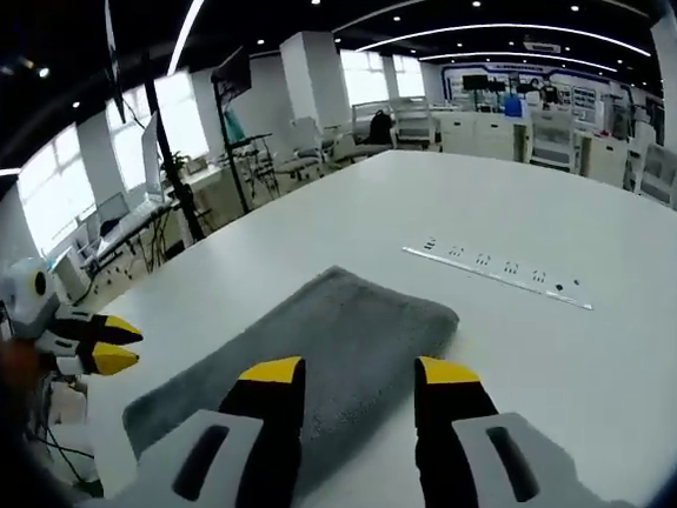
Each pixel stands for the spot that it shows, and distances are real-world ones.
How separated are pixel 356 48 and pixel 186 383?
21.378 ft

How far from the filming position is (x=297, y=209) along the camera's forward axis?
0.58 metres

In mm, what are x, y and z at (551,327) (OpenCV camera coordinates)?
(219, 79, 180)

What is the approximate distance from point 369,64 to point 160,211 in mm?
6194

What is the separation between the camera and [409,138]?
2400 millimetres

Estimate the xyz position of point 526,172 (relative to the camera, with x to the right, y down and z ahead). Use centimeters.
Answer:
(53.7, -23.5, 53.7)

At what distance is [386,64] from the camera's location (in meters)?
4.95

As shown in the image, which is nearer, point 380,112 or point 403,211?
point 403,211

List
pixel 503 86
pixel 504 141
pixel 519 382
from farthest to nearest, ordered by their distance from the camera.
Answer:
pixel 503 86 → pixel 504 141 → pixel 519 382

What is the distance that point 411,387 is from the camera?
183 millimetres

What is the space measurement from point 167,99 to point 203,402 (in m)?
4.81

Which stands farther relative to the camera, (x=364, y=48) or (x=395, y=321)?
(x=364, y=48)

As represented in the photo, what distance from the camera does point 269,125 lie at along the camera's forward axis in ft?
13.80

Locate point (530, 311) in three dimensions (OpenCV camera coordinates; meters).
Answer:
(0.207, 0.064, 0.207)

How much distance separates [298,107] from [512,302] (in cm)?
464.7

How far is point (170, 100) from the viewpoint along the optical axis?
2.94 meters

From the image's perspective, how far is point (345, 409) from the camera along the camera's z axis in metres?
0.18

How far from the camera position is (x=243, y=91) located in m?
1.33

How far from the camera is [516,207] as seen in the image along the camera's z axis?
0.39 meters

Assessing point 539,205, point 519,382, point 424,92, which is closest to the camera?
point 519,382

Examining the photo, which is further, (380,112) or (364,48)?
(364,48)

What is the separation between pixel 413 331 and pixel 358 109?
9.546 feet

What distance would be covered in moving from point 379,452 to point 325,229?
0.38 meters
